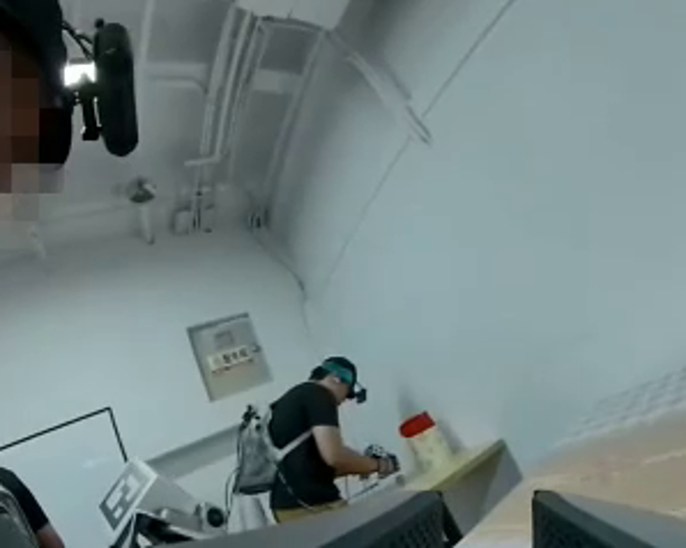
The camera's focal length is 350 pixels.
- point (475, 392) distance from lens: 4.8 ft
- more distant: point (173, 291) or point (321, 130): point (173, 291)
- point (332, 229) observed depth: 7.8 ft
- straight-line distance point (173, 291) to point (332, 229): 4.3 ft
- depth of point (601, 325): 2.9 ft
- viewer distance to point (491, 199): 4.1 ft
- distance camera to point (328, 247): 8.1 ft
